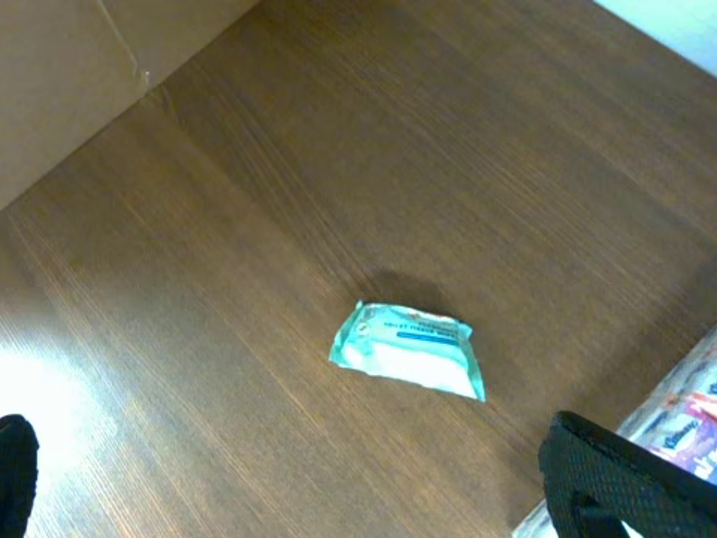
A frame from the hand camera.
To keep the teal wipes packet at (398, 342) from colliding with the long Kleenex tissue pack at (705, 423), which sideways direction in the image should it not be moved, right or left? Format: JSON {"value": "right"}
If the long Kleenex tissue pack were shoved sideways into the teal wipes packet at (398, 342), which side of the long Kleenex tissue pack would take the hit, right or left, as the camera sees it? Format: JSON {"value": "left"}
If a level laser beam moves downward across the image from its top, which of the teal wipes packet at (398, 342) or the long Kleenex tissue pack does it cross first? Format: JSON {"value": "the teal wipes packet"}
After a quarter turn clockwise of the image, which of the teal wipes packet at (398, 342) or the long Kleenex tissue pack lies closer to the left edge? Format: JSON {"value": "the long Kleenex tissue pack"}
